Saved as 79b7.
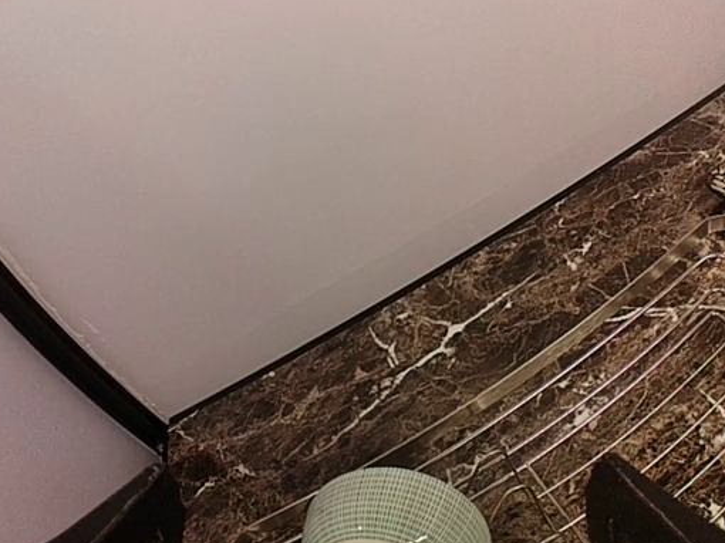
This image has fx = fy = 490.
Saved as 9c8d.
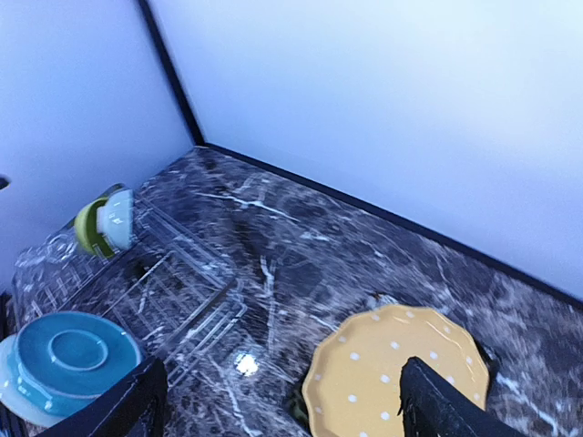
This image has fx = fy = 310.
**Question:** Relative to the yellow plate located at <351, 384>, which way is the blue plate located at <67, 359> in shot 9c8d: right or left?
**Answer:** left

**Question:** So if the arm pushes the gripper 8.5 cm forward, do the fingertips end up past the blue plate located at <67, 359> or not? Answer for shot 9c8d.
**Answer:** no

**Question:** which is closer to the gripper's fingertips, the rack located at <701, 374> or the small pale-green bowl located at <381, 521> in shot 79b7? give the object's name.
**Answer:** the small pale-green bowl

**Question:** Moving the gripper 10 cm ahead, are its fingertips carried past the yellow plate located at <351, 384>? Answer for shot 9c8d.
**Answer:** no

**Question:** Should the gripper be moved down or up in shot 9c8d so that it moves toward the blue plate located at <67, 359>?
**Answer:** down

